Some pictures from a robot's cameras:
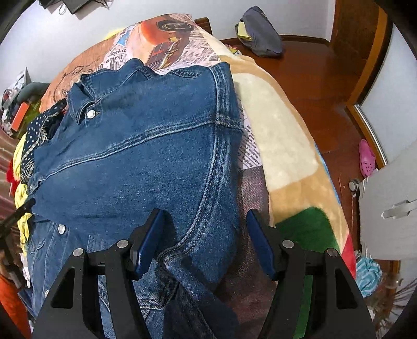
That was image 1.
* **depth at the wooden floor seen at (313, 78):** 0.827 meters.
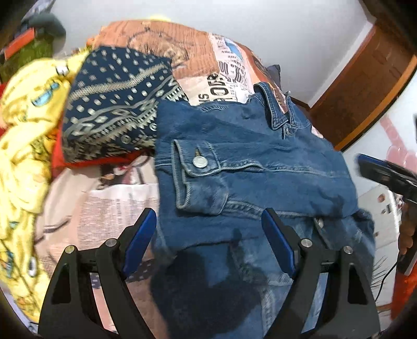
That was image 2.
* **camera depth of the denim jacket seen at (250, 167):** 0.216 meters.
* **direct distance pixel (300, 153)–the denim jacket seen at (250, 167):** 0.151 meters.
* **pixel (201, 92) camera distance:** 0.327 meters.
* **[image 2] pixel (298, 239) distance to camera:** 0.072 meters.
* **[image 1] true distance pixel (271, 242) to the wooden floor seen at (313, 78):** 1.300 meters.
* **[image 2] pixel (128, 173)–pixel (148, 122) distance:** 0.079 meters.
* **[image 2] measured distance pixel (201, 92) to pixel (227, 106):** 0.090 meters.
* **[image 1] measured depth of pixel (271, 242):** 0.074 meters.
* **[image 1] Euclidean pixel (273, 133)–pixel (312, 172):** 0.065 meters.
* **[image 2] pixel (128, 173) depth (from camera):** 0.206 meters.
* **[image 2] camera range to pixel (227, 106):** 0.277 meters.
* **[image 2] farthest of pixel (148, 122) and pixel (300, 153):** Pixel (300, 153).
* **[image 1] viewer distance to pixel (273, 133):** 0.162 meters.
